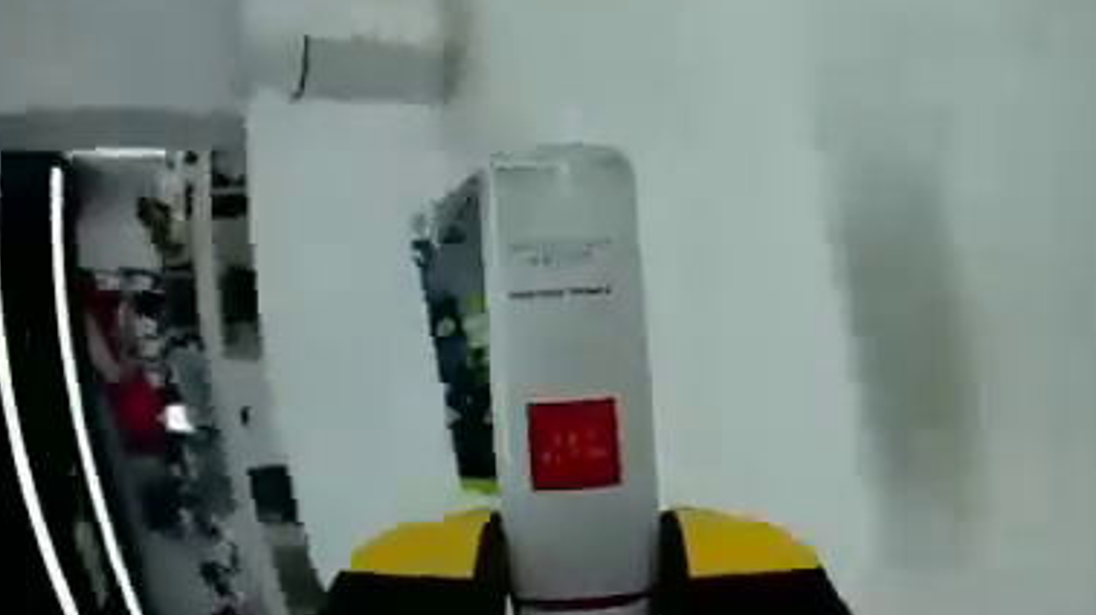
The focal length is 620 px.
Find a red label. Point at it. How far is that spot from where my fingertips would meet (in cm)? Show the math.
Where the fingertips would meet: pixel (553, 470), depth ≈ 12.4 cm
Red label: pixel (572, 430), depth ≈ 9.8 cm
Forward = object depth − fingertip depth = 9.8 − 12.4 = -2.6 cm
Right of the fingertips ≈ 0.4 cm
Down from the fingertips ≈ -1.8 cm
Distance = √(forward² + right² + down²) = √((-2.6)² + 0.4² + (-1.8)²) = 3.2 cm
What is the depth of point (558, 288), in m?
0.104
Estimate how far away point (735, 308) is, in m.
0.181
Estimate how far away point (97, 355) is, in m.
3.429
